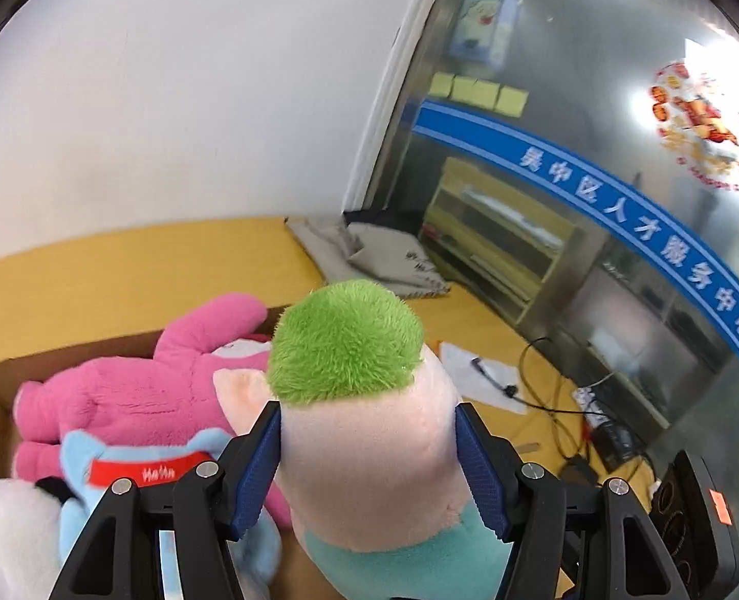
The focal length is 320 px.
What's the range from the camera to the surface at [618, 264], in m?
0.524 m
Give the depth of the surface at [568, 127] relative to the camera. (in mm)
539 mm
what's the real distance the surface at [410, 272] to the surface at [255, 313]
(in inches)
17.7 in
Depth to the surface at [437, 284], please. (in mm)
713 mm
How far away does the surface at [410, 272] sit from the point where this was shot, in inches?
27.8 in
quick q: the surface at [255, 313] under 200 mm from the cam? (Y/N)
N
